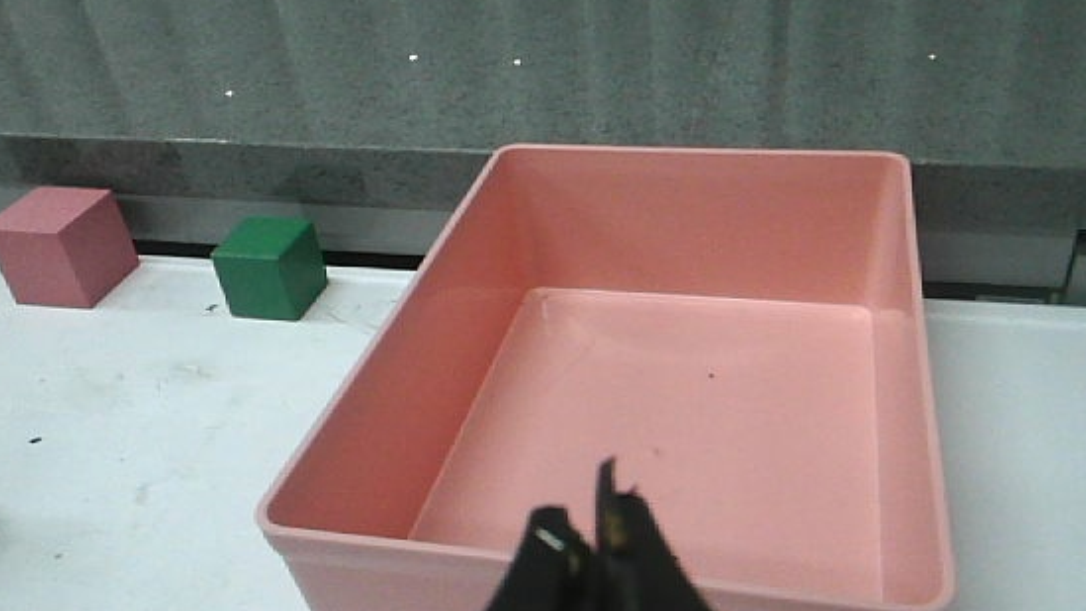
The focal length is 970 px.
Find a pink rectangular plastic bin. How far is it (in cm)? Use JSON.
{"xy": [701, 315], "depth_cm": 59.9}
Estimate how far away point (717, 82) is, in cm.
67.4
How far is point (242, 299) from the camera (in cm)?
63.5
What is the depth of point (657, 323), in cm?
59.4
